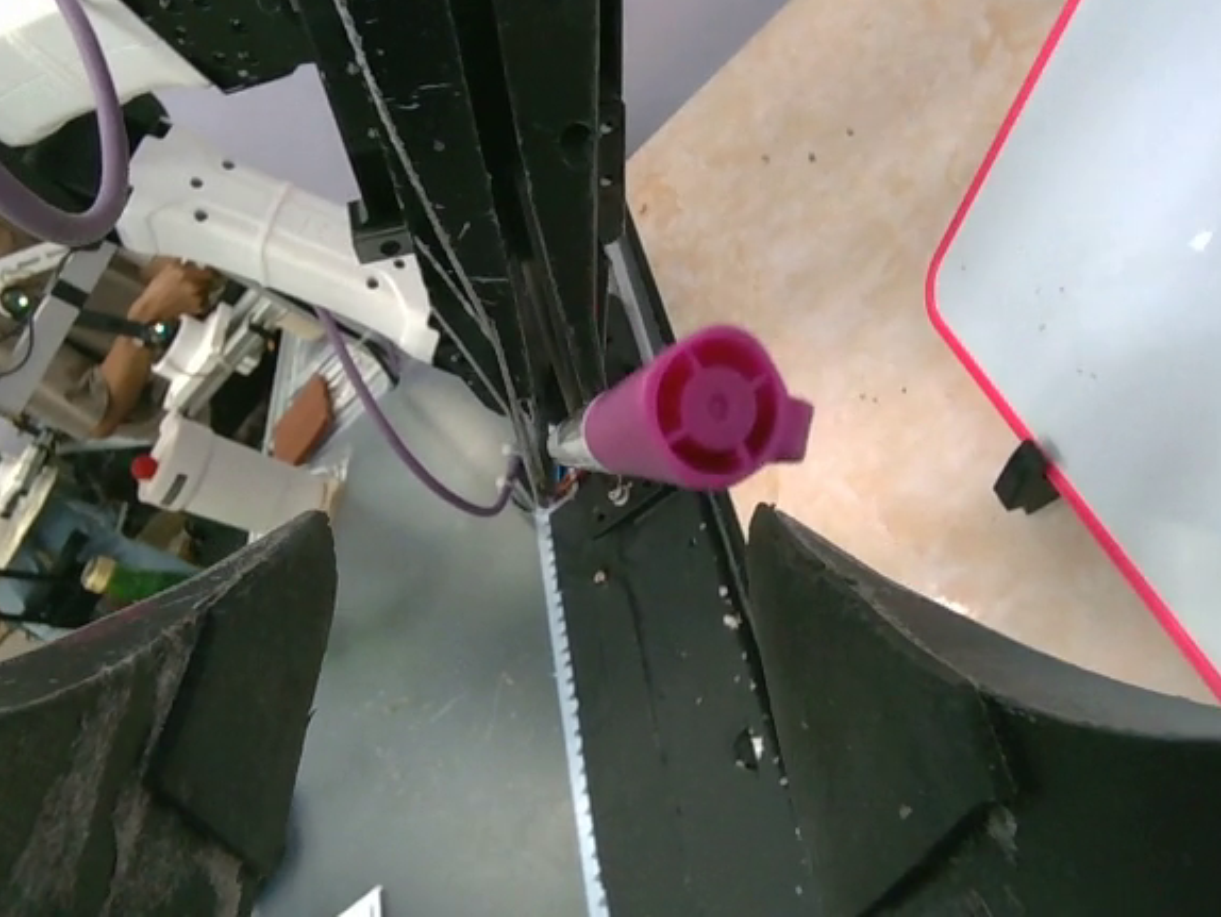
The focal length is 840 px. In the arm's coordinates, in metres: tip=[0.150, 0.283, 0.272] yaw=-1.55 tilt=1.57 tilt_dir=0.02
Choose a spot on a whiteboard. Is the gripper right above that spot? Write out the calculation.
Whiteboard: pixel (1088, 273)
Spot straight below the gripper: (1065, 809)
Error right in the image ≈ 0.091 m
Error up in the image ≈ 0.158 m
Image right, in the arm's axes = (cos(yaw), sin(yaw)) = (cos(-1.55), sin(-1.55)) = (0.021, -1.000)
Image up, in the arm's axes = (-sin(yaw), cos(yaw)) = (1.000, 0.021)
Move = error right × image right + error up × image up = 0.091 × (0.021, -1.000) + 0.158 × (1.000, 0.021) = (0.160, -0.088) m
Target = tip + move = (0.150, 0.283) + (0.160, -0.088) = (0.310, 0.195) m
Length of the move = √(0.160² + (-0.088)²) = 0.183 m
Lined up (within 0.02 m)? 0.183 ≥ 0.02, so no
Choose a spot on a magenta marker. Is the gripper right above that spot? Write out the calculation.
Magenta marker: pixel (705, 415)
Spot straight below the gripper: (1065, 809)
Error right in the image ≈ 0.065 m (as if seen from straight overhead; perspective puts the point's pixel left of the landing spot)
Error up in the image ≈ -0.041 m (as if seen from straight overhead; perspective puts the point's pixel above the landing spot)
Image right, in the arm's axes = (cos(yaw), sin(yaw)) = (cos(-1.55), sin(-1.55)) = (0.021, -1.000)
Image up, in the arm's axes = (-sin(yaw), cos(yaw)) = (1.000, 0.021)
Move = error right × image right + error up × image up = 0.065 × (0.021, -1.000) + (-0.041) × (1.000, 0.021) = (-0.040, -0.066) m
Target = tip + move = (0.150, 0.283) + (-0.040, -0.066) = (0.110, 0.217) m
Length of the move = √((-0.040)² + (-0.066)²) = 0.077 m
Lined up (within 0.02 m)? 0.077 ≥ 0.02, so no
